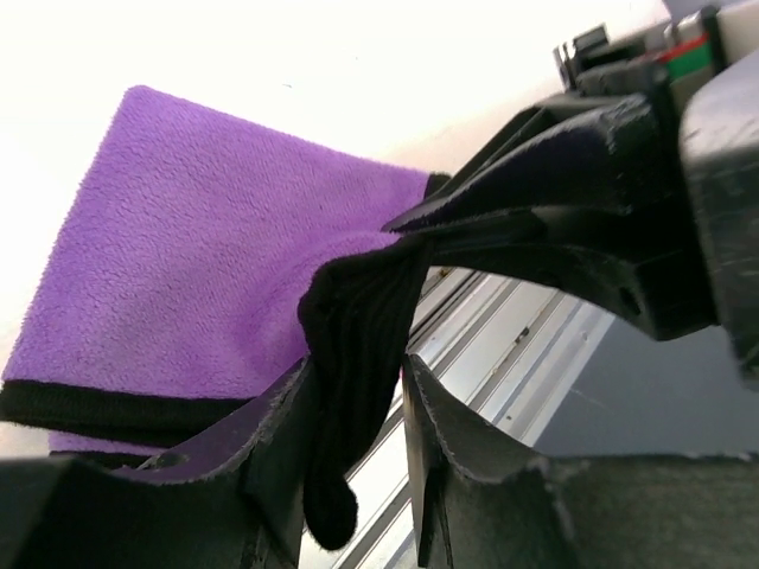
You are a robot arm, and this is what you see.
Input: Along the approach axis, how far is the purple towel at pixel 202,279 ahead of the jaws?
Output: 1.5 inches forward.
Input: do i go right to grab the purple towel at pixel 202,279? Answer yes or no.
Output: No.
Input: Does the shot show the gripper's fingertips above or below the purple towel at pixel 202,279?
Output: Below.
